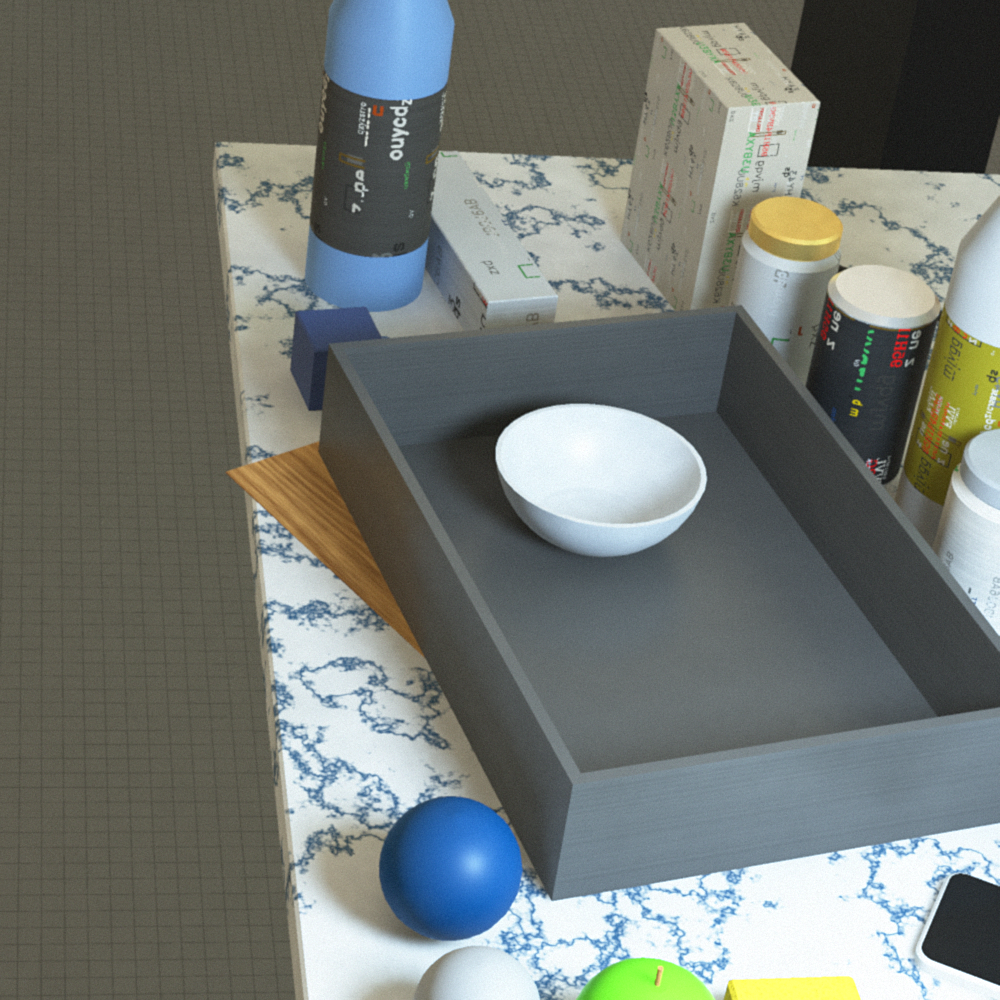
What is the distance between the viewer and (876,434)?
1577 millimetres

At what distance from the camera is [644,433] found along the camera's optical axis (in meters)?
1.557

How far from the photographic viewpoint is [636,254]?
70.61 inches

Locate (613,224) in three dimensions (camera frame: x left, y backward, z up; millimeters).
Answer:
(-77, -1833, 187)

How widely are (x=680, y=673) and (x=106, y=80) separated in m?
2.188

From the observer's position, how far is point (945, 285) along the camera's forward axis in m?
1.821

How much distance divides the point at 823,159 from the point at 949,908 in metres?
1.586

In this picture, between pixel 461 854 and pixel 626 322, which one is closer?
pixel 461 854

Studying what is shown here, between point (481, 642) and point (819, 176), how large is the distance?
698mm

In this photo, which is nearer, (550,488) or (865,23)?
(550,488)

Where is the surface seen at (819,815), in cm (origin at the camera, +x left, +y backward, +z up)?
(-15.7, -132.2, -15.5)

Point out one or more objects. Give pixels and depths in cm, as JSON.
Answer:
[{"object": "jar", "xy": [788, 273], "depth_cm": 162.1}, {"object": "ball", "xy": [450, 868], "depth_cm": 122.0}]

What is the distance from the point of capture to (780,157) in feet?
5.517

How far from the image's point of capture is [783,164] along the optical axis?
168.6 centimetres

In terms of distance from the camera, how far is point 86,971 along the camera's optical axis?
2.196 metres

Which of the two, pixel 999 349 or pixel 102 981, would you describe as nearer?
pixel 999 349

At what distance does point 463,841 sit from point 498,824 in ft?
0.078

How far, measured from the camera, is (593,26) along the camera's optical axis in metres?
3.751
